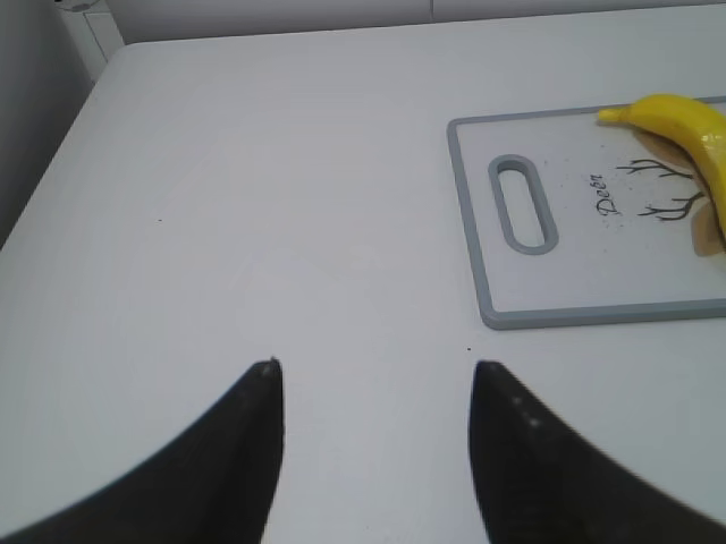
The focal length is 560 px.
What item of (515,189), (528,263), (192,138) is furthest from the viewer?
(192,138)

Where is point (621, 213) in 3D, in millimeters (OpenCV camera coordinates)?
(198, -31, 430)

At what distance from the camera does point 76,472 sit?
0.332 metres

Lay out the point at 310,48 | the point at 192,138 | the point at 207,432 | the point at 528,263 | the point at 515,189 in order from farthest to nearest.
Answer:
1. the point at 310,48
2. the point at 192,138
3. the point at 515,189
4. the point at 528,263
5. the point at 207,432

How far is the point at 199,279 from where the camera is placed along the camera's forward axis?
427 mm

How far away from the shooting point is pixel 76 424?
1.159 ft

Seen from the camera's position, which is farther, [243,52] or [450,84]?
[243,52]

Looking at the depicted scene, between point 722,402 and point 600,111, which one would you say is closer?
point 722,402

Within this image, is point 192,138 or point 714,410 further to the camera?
point 192,138

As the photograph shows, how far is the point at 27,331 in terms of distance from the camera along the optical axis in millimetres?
406

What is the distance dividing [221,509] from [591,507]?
0.048m

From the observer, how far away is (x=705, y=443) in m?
0.316

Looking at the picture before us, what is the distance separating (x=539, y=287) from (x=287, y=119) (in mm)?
305

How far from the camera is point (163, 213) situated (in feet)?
1.578

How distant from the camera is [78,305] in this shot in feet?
1.376

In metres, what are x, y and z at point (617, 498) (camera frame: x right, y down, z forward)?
(0.032, 0.031, 0.071)

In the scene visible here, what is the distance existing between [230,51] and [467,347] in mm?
473

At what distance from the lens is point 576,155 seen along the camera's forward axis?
0.479m

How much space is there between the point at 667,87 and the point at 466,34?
0.720 ft

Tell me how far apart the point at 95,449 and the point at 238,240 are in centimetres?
18.1

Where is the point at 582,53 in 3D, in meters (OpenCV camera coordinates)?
(0.232, -0.211, 0.594)

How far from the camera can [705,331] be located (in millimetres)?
363

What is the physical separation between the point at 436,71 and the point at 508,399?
0.546 meters
